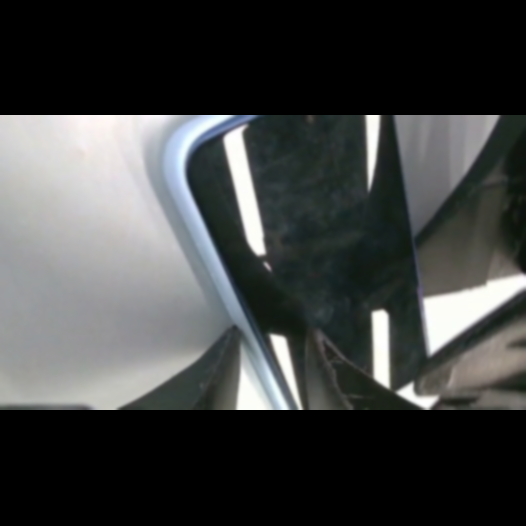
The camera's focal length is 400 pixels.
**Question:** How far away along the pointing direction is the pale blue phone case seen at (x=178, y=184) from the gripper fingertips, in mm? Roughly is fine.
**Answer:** 15 millimetres.

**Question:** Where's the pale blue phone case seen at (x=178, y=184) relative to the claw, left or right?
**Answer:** Left.

